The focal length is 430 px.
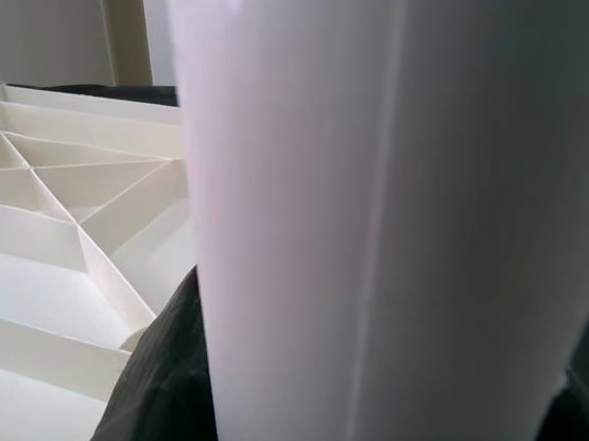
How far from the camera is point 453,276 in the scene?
52 mm

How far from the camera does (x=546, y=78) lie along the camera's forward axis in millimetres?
43

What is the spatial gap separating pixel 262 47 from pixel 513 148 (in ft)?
0.10

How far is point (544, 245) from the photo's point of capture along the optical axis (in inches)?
2.03

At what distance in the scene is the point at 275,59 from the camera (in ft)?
0.16

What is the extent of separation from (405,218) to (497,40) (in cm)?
2.0

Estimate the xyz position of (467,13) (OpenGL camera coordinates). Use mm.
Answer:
(17, 20, -41)

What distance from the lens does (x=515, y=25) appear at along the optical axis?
0.04 meters

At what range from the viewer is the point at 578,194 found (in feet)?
0.17

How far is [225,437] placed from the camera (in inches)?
2.45

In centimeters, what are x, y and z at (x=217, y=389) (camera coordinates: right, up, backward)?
(-1.1, -2.4, -6.1)

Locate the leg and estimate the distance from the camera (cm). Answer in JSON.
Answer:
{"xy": [381, 214], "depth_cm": 5.0}

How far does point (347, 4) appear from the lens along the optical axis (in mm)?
43

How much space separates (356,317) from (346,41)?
0.03 meters

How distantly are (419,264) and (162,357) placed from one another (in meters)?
0.04
